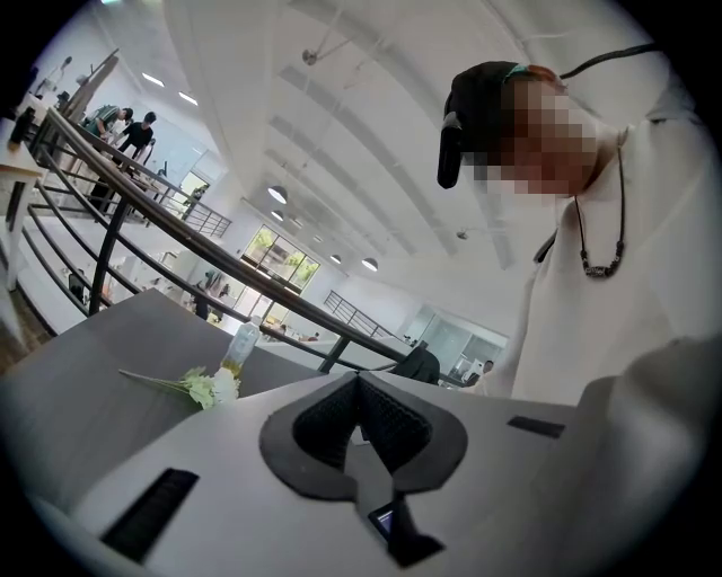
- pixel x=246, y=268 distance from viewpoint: 25.7 inches
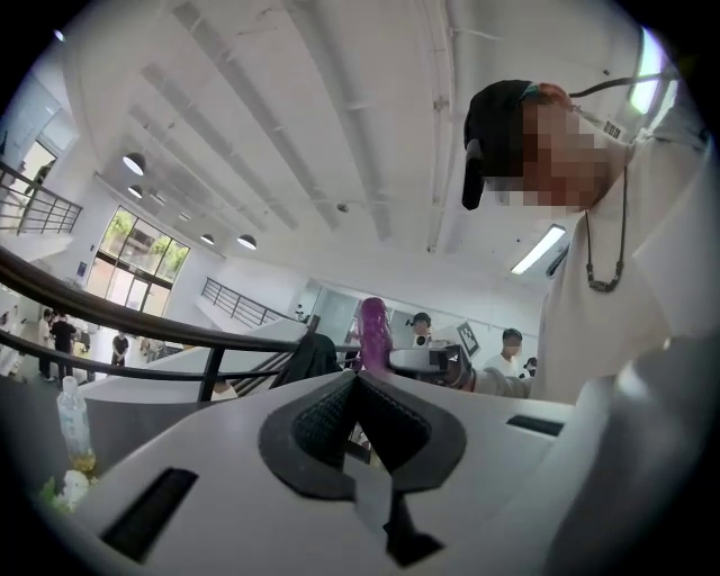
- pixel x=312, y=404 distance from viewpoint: 2.7 inches
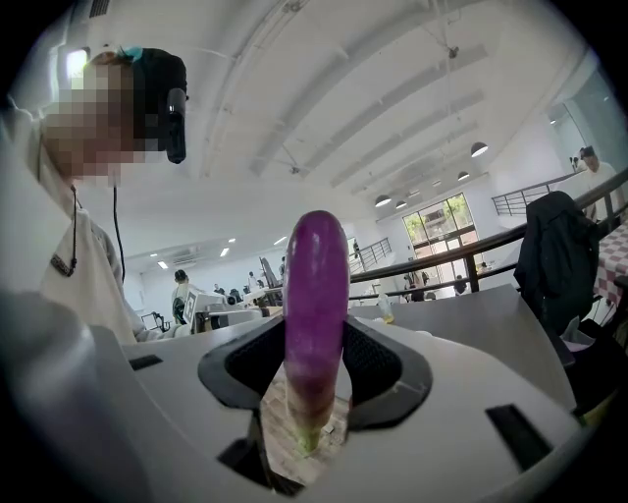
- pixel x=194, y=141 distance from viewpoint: 54.4 inches
